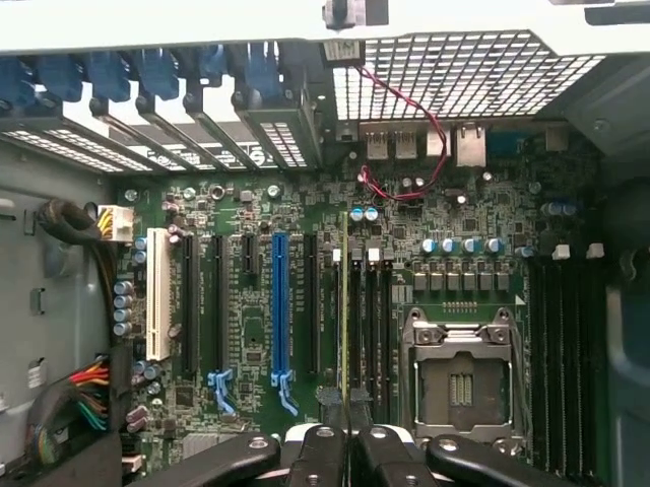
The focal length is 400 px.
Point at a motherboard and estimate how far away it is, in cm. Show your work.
Pixel: (291, 294)
Edge pixels: (125, 304), (588, 304)
Size in pixels = 588 - 125 = 463 px
Real size ≈ 30.4 cm
Distance = focal length * real size / size in pixels = 400 * 30.4 / 463 = 26.3 cm
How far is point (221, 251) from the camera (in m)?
0.261
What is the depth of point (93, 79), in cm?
15.6
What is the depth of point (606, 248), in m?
0.250
